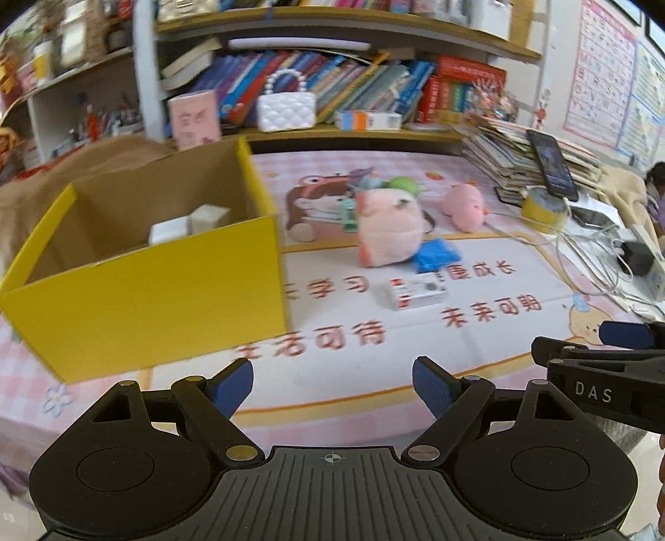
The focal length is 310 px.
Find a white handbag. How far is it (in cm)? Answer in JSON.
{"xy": [285, 110], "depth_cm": 57.4}
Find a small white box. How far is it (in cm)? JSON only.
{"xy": [416, 293], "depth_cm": 28.9}
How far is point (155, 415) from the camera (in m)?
0.081
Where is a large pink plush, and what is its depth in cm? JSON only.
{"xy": [389, 233], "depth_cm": 30.0}
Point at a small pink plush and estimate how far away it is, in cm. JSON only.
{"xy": [464, 206], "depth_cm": 38.6}
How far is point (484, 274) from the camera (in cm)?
33.8
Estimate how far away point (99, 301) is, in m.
0.169
